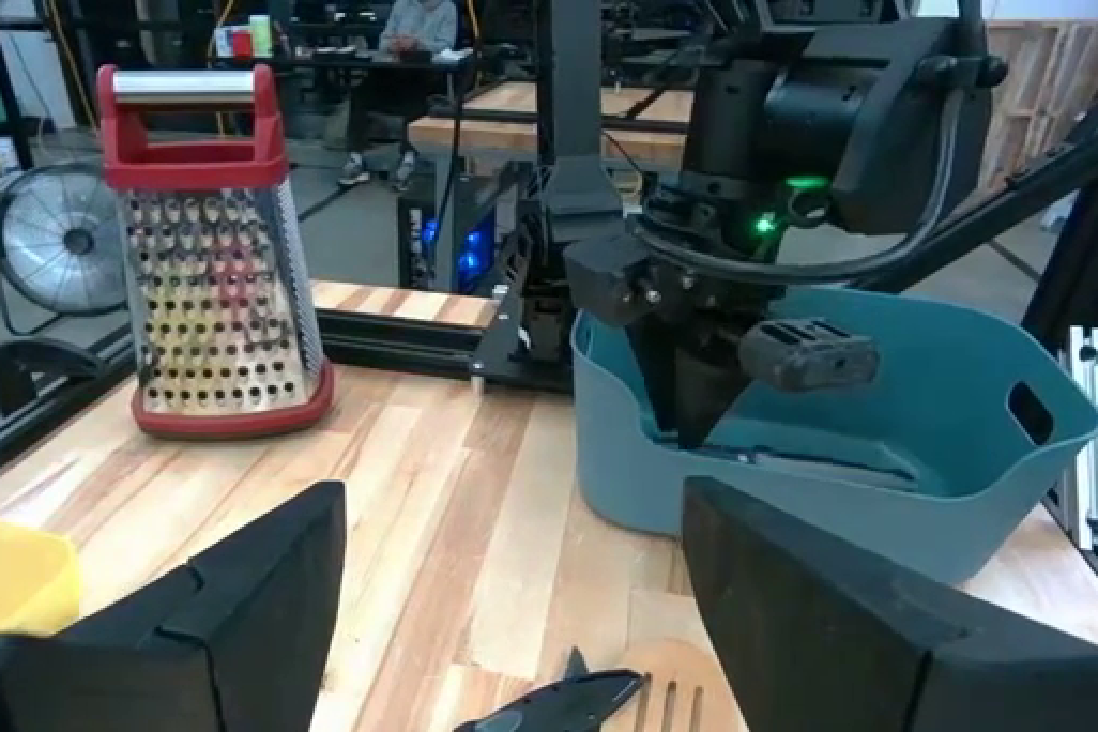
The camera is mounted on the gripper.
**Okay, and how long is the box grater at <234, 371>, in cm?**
25.3 centimeters.

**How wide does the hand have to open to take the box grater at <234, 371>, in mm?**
118 millimeters.

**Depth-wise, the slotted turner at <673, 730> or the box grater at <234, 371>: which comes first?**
The slotted turner.

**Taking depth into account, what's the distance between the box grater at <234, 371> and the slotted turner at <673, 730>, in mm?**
372 millimeters.

